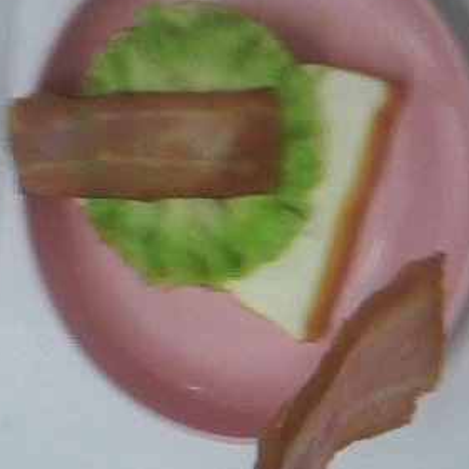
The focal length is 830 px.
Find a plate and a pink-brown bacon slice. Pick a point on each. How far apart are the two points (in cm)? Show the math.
Plate: at (194, 356), depth ≈ 37.6 cm
Pink-brown bacon slice: at (146, 147), depth ≈ 34.7 cm
Gap across the image ≈ 8.9 cm
Depth gap = 37.6 - 34.7 = 2.9 cm
Distance = √(gap across the image² + depth gap²) = √(8.9² + 2.9²) = 9.4 cm
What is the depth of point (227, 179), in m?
0.335
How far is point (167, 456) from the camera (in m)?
0.394
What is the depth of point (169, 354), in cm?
37.9
